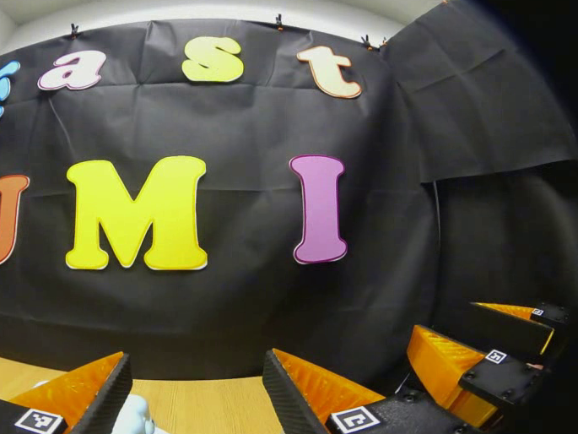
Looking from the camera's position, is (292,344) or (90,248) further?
(292,344)

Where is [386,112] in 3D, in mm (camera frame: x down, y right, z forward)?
(-383, 350, 787)

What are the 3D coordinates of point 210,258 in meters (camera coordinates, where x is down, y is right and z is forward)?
(0.106, -0.172, 0.568)

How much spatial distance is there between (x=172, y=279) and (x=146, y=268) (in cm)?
6.7

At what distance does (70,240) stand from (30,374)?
0.446 meters

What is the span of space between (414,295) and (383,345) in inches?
7.45

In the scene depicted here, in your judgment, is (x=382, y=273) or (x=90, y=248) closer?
(x=90, y=248)

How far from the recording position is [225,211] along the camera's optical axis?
23.53 inches

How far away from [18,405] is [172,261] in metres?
0.536

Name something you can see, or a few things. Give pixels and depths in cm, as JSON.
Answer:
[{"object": "wooden table", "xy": [213, 415], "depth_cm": 39.6}]

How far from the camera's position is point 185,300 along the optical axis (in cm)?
53.3

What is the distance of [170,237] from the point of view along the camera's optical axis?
1.779 ft

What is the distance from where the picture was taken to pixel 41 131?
46.0 cm

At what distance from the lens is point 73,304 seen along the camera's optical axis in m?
0.433

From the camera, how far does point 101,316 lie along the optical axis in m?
0.455

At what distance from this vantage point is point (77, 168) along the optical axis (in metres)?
0.485

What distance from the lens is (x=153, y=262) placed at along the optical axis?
0.521 metres

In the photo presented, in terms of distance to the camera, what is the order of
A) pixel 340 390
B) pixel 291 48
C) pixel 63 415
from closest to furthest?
pixel 63 415, pixel 340 390, pixel 291 48
